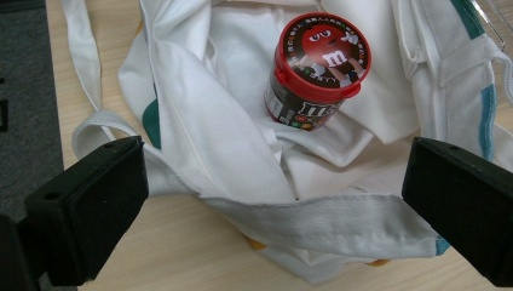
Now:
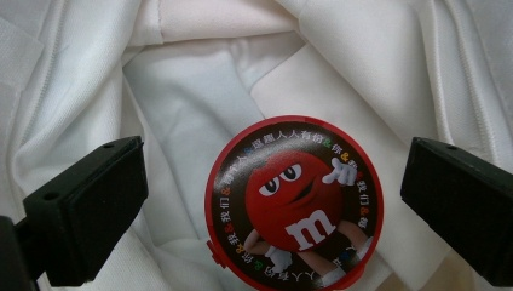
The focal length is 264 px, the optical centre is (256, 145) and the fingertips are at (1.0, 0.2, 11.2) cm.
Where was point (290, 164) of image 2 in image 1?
[325, 30]
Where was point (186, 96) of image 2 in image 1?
[241, 34]
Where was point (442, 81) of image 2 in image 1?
[401, 12]
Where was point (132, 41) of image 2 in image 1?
out of view
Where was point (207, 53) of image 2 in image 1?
[257, 14]
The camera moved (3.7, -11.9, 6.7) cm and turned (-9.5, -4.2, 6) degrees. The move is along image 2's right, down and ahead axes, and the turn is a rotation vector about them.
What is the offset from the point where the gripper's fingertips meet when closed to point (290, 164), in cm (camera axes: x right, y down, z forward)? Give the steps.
Same point in image 1: (325, 30)
Lens distortion: small
Corrected for the turn = (325, 30) rotated by (9.5, 4.2, -6) degrees = (337, -39)
Shift in y = -39 - 164 = -203 px
Pixels from centre = -39 - 145 = -184 px
Depth = (focal length × move down - pixels from centre × move ahead) / shift = (264 × (-11.9) - (-184) × 6.7) / (-203) = (-3141.6 - (-1232.8)) / (-203) = -1908.8 / (-203) = 9.4 cm
Right of the camera = (x - centre x) × depth / focal length = (290 - 256) × 9.4 / 264 = 1.2 cm
Down from the camera = (y - centre y) × depth / focal length = (164 - 145) × 9.4 / 264 = 0.7 cm
Offset = (right, down, depth) - fingertips = (1.2, 0.7, 9.4) - (1.0, 0.2, 11.2) = (0.2, 0.5, -1.8) cm
Between the fingers? yes
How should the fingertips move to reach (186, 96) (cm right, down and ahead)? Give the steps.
Same point in image 1: (241, 34)
Lens distortion: small
Corrected for the turn = (241, 34) rotated by (9.5, 4.2, -6) degrees = (245, -20)
Shift in y = -20 - 96 = -116 px
Pixels from centre = -20 - 145 = -165 px
Depth = (focal length × move down - pixels from centre × move ahead) / shift = (264 × (-11.9) - (-165) × 6.7) / (-116) = (-3141.6 - (-1105.5)) / (-116) = -2036.1 / (-116) = 17.6 cm
Right of the camera = (x - centre x) × depth / focal length = (186 - 256) × 17.6 / 264 = -4.7 cm
Down from the camera = (y - centre y) × depth / focal length = (96 - 145) × 17.6 / 264 = -3.3 cm
Offset = (right, down, depth) - fingertips = (-4.7, -3.3, 17.6) - (1.0, 0.2, 11.2) = (-5.7, -3.5, 6.4) cm
Between the fingers? no
